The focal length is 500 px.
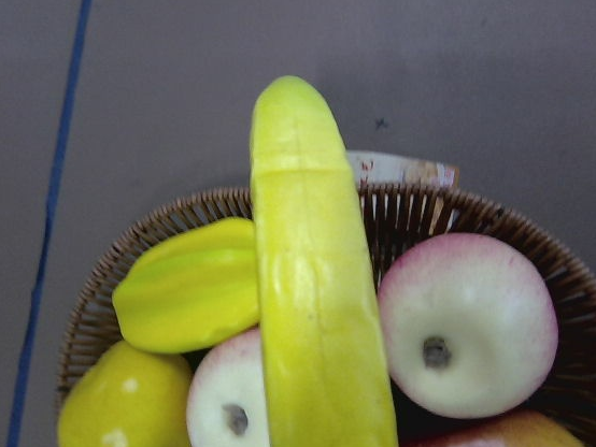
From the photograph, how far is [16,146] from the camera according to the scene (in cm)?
38.5

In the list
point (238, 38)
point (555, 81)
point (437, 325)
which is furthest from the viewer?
point (238, 38)

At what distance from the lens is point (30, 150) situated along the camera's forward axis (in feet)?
1.250

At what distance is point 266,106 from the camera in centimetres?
17.0

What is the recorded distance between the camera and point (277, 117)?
0.163 m

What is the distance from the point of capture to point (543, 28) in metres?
0.296

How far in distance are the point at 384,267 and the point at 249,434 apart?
0.402 feet

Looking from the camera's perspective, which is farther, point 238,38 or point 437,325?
point 238,38

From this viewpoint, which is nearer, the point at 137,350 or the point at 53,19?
the point at 137,350

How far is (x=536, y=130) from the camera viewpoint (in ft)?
0.952

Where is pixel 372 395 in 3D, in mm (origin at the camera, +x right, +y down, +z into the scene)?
(18, 42, 122)

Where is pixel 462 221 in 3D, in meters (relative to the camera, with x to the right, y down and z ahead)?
(0.085, -0.001, 0.258)

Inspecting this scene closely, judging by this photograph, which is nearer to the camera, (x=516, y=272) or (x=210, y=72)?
(x=516, y=272)

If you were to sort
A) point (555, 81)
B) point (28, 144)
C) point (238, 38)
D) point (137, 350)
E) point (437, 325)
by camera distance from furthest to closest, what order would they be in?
1. point (28, 144)
2. point (238, 38)
3. point (555, 81)
4. point (137, 350)
5. point (437, 325)

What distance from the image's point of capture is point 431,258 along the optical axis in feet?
0.747

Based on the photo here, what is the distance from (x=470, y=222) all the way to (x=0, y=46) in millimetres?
392

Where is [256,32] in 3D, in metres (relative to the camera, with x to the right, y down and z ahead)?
(-0.029, -0.133, 0.344)

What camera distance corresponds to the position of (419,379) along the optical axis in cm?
21.5

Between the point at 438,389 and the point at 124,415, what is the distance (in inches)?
6.03

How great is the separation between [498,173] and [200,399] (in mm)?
206

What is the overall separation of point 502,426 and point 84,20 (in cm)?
39.3

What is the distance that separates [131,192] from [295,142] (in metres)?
0.233

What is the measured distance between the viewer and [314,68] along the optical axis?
330mm
